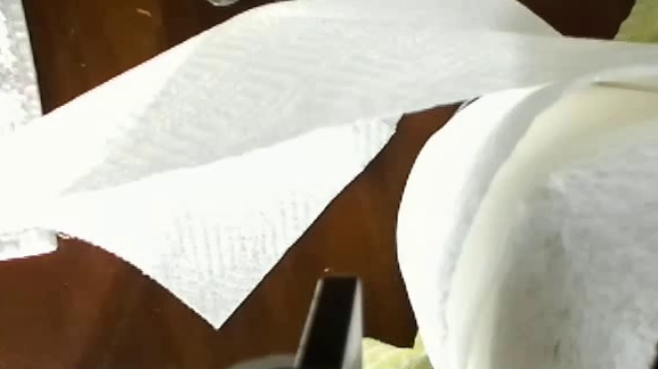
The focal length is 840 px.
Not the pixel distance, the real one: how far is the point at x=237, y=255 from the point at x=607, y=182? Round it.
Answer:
13in.
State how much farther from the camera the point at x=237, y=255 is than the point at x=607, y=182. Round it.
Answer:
12in.
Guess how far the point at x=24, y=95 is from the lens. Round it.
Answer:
19in.
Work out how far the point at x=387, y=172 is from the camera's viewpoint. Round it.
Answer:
18in.
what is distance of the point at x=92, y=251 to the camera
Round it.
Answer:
19in.
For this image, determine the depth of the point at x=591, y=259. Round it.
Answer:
7in.
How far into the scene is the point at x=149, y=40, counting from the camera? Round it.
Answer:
18in.
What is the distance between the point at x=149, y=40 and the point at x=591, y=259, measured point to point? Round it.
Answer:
14in.
